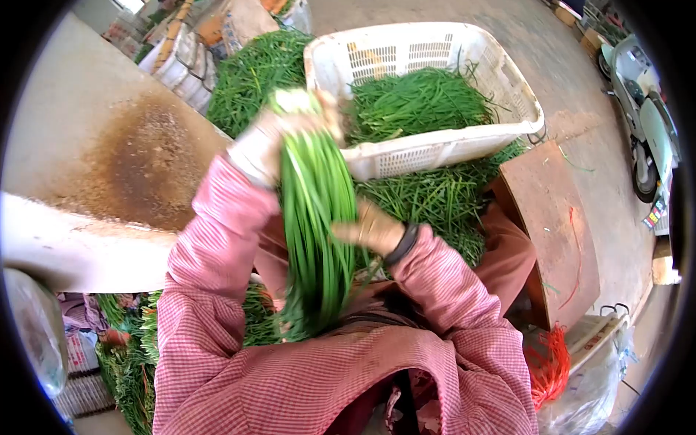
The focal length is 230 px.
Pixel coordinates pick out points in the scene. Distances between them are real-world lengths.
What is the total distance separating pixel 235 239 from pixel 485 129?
56.4 centimetres

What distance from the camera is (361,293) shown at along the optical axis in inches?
16.44

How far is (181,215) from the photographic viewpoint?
322 mm

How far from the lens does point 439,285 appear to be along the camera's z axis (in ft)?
0.881

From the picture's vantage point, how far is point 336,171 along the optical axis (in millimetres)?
238

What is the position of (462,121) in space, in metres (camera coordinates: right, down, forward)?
(0.430, -0.360, 0.714)

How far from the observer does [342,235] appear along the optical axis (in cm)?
25.1

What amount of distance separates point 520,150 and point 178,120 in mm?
1250

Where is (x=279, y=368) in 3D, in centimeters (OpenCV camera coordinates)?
(-6.5, 14.4, 17.2)

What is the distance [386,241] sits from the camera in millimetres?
269

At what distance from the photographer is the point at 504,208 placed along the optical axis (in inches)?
23.18

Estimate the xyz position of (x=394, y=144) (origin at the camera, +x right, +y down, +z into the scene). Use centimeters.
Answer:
(10.4, -16.3, 47.9)

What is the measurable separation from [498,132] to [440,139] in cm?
17.0

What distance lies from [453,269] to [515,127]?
1.478ft

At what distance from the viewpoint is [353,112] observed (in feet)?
2.899

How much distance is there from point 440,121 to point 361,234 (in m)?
0.665

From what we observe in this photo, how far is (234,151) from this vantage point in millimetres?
192

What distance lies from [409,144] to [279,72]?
50.5 centimetres
